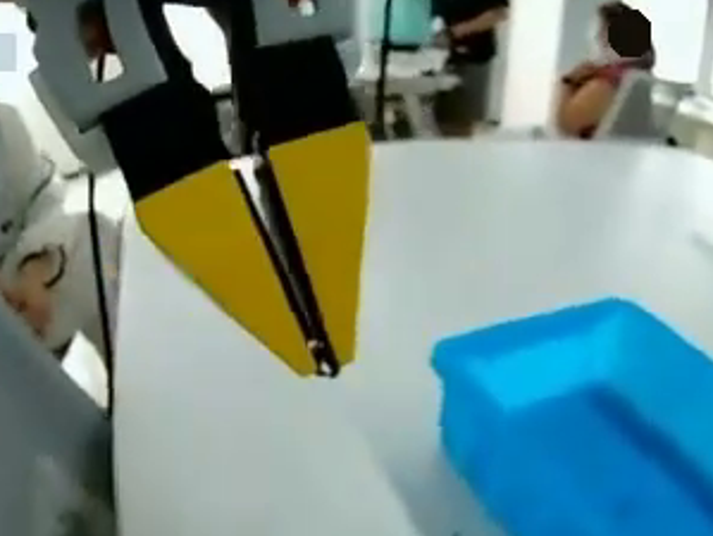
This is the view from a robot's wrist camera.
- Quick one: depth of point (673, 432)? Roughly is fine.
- 21 centimeters
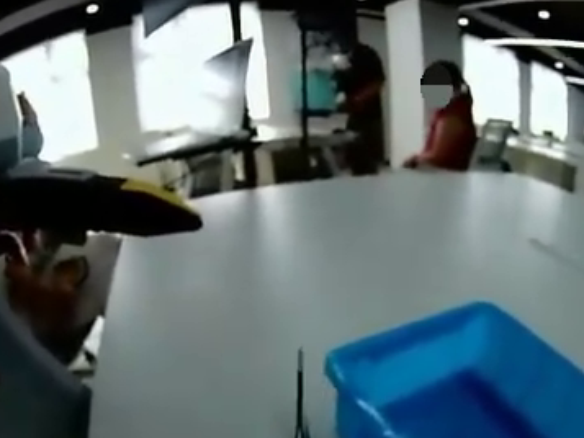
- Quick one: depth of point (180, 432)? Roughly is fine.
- 17 centimeters
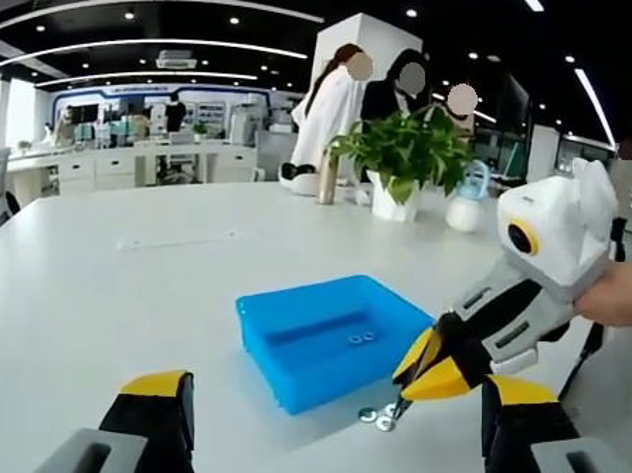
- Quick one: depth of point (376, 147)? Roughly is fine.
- 74 centimeters
